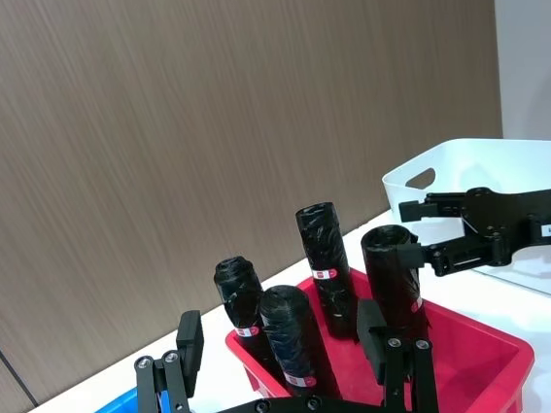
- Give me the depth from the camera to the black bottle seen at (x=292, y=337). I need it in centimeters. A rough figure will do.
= 30
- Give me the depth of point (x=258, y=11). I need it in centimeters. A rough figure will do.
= 54
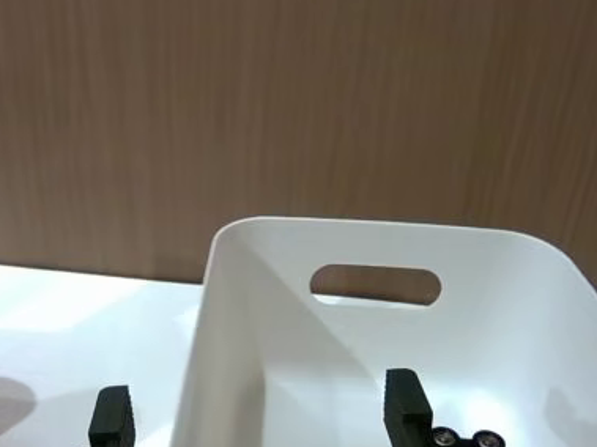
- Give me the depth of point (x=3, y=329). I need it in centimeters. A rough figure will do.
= 43
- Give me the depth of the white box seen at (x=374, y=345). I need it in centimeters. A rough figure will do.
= 40
